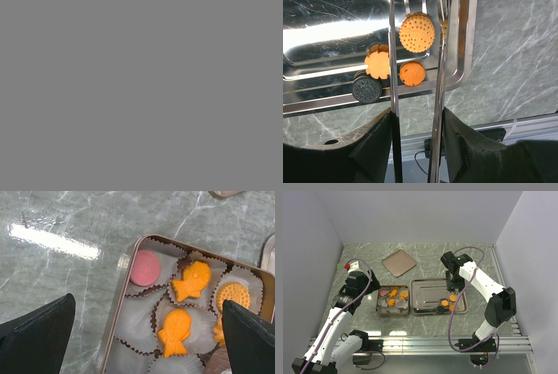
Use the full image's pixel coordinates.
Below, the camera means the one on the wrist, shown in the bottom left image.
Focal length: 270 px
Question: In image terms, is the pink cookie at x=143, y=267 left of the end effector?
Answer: Yes

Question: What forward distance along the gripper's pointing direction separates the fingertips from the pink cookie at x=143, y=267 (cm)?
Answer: 12.6 cm.

